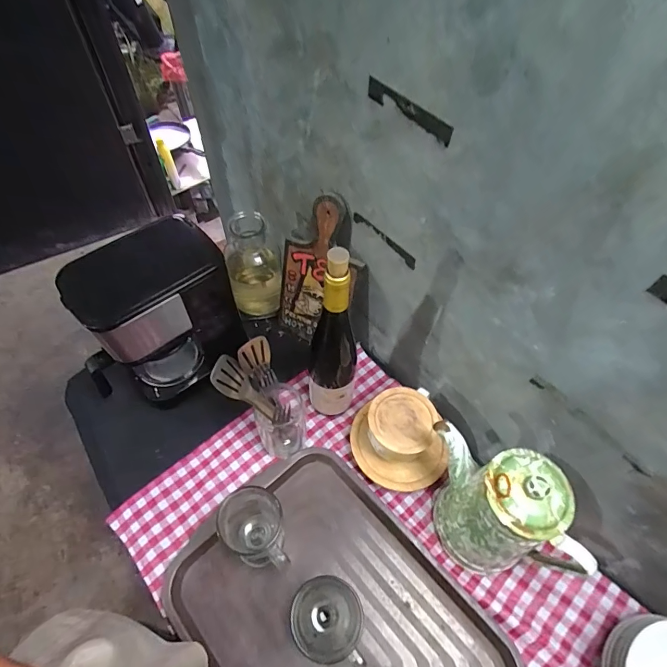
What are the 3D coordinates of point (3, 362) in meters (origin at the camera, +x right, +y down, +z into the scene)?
(-1.077, 0.096, 1.346)

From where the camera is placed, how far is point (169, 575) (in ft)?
1.818

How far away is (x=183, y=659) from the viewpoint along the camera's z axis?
38.7 centimetres

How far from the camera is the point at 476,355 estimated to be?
55.4 cm

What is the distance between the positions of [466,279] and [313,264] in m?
0.262

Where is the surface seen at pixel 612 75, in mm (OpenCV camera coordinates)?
(192, -178, 284)

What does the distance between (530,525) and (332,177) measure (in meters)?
0.501

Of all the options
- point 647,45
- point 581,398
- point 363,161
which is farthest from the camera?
point 363,161

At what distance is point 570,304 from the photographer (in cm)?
39.9

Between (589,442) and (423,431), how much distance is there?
19.8 centimetres

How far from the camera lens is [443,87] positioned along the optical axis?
0.385 meters

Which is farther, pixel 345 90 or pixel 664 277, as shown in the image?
pixel 345 90

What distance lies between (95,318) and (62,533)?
992mm

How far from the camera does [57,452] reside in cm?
123.4

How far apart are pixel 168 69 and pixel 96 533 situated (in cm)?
178.1

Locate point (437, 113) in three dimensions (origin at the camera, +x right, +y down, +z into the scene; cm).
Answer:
(10.2, -21.4, 40.2)

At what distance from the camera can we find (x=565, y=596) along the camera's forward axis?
54.5cm

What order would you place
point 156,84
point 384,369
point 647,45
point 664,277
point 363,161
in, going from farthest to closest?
point 156,84 > point 384,369 > point 363,161 > point 664,277 > point 647,45

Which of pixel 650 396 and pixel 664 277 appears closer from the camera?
pixel 664 277

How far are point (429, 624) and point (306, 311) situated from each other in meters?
0.491

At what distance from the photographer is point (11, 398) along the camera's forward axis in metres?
1.308

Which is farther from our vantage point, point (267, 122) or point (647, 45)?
point (267, 122)

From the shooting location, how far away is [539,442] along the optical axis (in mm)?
543
